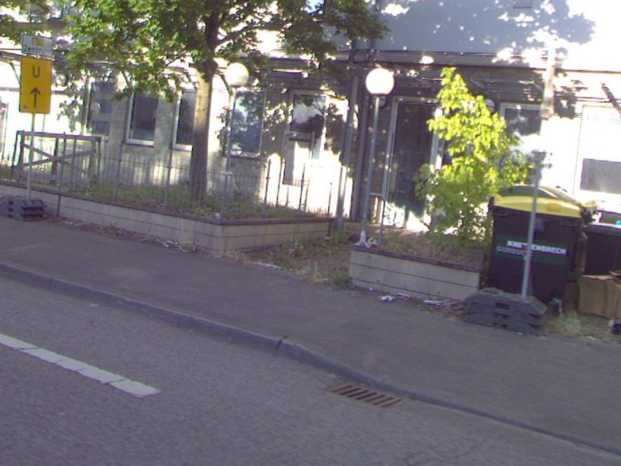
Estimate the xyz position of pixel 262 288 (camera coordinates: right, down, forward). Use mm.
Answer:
(-590, 633, 8788)

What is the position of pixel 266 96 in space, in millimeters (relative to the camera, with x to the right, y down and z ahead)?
(-1048, -3115, 16806)

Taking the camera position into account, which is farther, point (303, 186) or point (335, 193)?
point (335, 193)

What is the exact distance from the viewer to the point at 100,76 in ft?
62.6

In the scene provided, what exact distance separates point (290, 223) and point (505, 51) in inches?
225

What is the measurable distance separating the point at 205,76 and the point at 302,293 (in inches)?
194

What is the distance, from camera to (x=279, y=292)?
28.4 ft

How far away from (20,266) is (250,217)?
4.16 meters

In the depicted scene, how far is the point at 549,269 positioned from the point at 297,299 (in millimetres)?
2973

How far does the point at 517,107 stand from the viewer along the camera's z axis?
14.3 meters

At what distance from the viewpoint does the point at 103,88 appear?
19135 millimetres

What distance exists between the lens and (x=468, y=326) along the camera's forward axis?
799 centimetres

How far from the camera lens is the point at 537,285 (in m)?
8.73

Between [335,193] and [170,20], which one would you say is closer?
[170,20]

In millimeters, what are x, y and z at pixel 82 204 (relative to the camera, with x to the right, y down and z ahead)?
(-3817, -453, 11910)

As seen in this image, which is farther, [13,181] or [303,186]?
[13,181]

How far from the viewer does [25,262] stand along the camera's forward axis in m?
8.71

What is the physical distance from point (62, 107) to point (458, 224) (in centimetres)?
1308

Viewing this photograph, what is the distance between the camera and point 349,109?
15.8 meters

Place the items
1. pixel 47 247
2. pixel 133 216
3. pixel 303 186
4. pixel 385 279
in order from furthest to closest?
pixel 303 186 > pixel 133 216 > pixel 47 247 > pixel 385 279

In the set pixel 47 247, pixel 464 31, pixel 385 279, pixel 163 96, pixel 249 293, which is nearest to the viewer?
pixel 249 293

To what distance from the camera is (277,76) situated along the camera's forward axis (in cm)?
1662

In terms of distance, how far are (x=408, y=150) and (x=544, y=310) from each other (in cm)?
979
